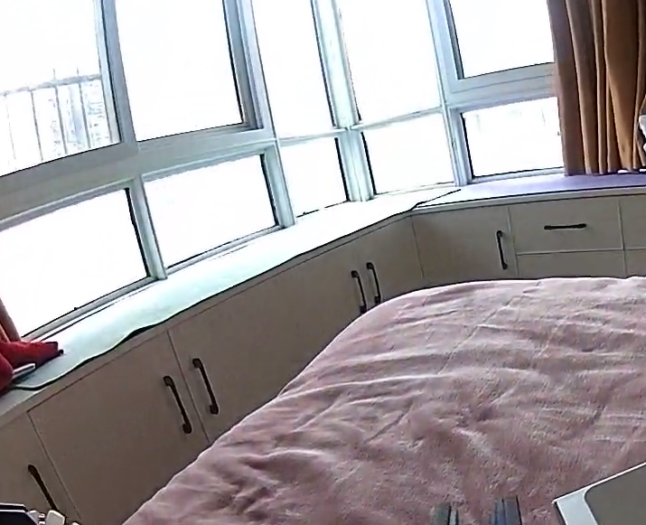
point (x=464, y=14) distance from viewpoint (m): 2.2
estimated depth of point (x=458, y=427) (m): 0.5
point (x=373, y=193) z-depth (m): 2.7
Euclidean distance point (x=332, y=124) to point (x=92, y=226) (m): 1.4
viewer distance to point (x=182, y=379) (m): 1.1
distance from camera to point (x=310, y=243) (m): 1.6
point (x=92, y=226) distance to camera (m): 1.7
